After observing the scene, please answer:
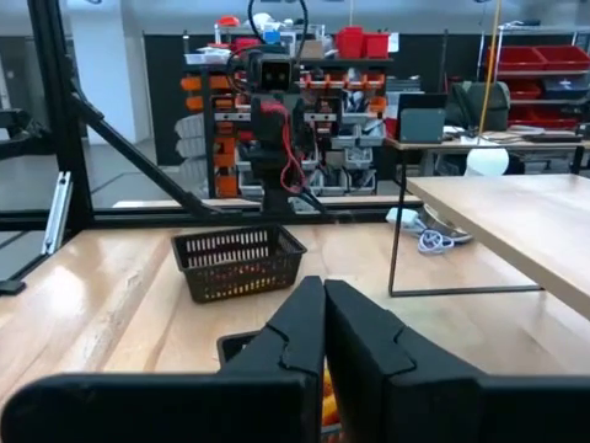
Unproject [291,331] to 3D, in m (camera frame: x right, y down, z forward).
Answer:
(-0.001, 0.020, 0.071)

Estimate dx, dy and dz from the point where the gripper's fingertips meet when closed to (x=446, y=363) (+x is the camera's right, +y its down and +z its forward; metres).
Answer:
(0.016, 0.002, -0.049)

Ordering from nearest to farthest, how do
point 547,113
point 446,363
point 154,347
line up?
point 446,363 → point 154,347 → point 547,113

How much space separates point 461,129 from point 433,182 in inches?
92.29

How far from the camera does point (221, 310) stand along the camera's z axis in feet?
1.50

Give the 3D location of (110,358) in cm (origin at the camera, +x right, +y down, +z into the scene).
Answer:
(-17.7, 13.1, 37.2)

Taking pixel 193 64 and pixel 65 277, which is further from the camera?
pixel 193 64

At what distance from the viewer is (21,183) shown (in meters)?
3.13

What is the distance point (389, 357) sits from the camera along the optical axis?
0.06 metres

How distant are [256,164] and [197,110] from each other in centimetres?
209.7

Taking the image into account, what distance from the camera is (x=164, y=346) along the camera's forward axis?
39.2 cm

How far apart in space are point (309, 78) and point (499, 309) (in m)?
1.91

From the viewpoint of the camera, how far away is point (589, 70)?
3.80m

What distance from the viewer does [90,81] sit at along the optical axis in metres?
4.27

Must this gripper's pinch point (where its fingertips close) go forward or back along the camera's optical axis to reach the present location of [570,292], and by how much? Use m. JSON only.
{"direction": "forward", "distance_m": 0.099}

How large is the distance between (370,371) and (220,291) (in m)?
0.42

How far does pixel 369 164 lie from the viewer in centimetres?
228.8

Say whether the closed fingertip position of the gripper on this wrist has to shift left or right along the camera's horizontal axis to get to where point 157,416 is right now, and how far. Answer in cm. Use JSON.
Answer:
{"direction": "left", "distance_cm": 1.9}

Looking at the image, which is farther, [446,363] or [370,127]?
[370,127]

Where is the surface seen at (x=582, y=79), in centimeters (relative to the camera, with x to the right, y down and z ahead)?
(272.9, -135.3, 385.2)

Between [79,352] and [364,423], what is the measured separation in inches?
15.49

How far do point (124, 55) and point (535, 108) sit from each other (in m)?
4.18

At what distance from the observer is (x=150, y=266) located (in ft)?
1.85

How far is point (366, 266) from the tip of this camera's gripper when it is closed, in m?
0.47

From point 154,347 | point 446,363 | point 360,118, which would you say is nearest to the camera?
point 446,363

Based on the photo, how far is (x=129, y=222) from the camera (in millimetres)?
717

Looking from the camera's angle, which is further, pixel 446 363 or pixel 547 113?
pixel 547 113
